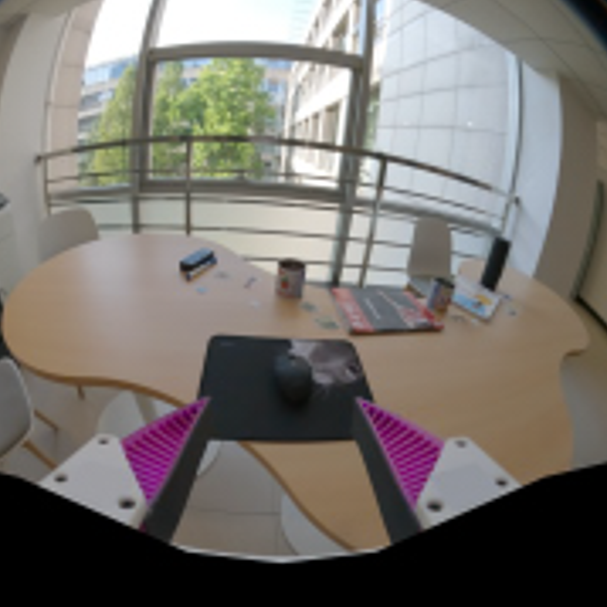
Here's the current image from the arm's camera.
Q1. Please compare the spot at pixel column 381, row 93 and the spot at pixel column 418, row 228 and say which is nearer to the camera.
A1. spot at pixel column 418, row 228

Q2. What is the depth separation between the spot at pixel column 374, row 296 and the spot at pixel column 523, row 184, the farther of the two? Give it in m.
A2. 1.05

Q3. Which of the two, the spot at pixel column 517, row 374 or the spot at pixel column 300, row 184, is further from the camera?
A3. spot at pixel column 300, row 184

